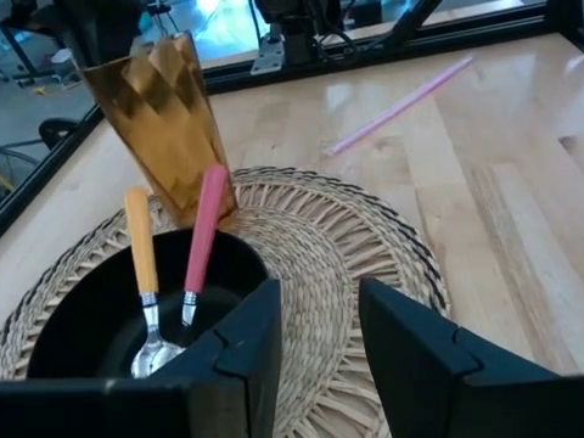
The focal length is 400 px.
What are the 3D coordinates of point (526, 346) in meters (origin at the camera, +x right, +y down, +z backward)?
(0.147, 0.080, -0.249)

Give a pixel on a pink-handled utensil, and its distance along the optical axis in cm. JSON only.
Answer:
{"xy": [202, 231], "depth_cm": 28.4}

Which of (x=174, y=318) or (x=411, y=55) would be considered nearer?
(x=174, y=318)

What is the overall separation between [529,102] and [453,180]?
0.164 meters

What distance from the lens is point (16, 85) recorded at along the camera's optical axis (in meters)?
4.148

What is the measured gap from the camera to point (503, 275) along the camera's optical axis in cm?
29.0

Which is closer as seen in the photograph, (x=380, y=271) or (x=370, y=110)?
(x=380, y=271)

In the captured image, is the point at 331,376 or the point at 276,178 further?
the point at 276,178

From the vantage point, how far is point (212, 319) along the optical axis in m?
0.305

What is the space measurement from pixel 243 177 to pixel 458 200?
224mm

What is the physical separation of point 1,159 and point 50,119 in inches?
43.42

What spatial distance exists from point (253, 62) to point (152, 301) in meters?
0.511

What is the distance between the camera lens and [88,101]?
10.776 ft

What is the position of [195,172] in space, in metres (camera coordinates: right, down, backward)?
(-0.081, -0.039, -0.328)

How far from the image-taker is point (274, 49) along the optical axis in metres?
0.675

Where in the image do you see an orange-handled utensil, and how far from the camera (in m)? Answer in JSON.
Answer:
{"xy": [140, 257], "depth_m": 0.284}

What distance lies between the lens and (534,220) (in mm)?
321

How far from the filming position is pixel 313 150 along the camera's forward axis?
46.6 cm

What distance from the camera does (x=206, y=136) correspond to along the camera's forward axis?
1.058 ft
